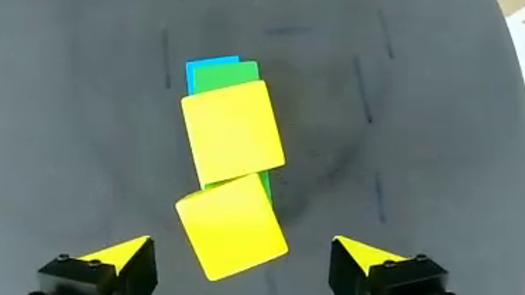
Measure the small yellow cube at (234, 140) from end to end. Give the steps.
Real size ≈ 3.0 cm
Endpoints: (222, 89), (243, 175)
Size in the image = √((243 − 222)² + (175 − 89)²) = 89 px
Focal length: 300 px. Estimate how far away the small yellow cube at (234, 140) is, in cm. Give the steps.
Depth = focal length × real size ÷ size in the image = 300 × 3.0 ÷ 89 = 10.1 cm
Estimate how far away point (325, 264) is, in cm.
18.4
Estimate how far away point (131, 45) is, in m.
0.19
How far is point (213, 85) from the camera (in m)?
0.13
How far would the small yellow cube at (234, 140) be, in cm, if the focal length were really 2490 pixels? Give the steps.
Depth = focal length × real size ÷ size in the image = 2490 × 3.0 ÷ 89 = 83.9 cm
